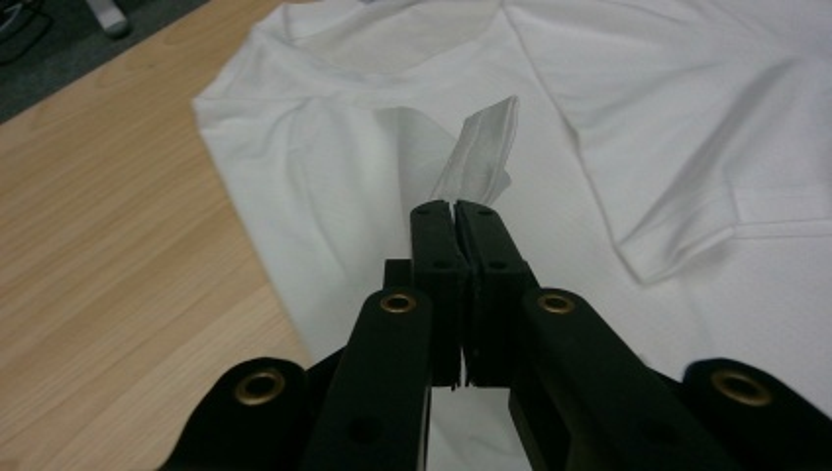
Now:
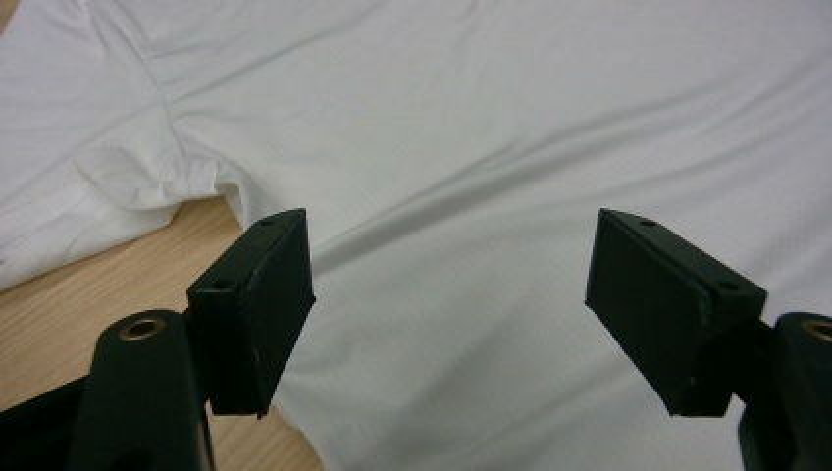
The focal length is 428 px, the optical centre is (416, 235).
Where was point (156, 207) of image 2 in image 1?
out of view
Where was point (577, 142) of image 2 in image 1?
out of view
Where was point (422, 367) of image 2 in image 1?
out of view
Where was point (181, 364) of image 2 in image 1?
on the gripper
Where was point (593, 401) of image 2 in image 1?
out of view
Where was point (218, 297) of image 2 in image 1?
on the gripper
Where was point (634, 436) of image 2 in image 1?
out of view
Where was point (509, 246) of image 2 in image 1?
out of view
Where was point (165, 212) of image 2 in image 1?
out of view
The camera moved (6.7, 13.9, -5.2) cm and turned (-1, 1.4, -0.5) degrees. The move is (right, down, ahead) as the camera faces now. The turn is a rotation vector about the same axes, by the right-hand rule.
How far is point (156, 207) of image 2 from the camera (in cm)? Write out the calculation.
Match in image 1: out of view, so can't triangulate
Depth by eye ≈ 18.5 cm
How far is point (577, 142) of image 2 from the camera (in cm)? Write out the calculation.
Match in image 1: out of view, so can't triangulate
Depth by eye ≈ 19.5 cm
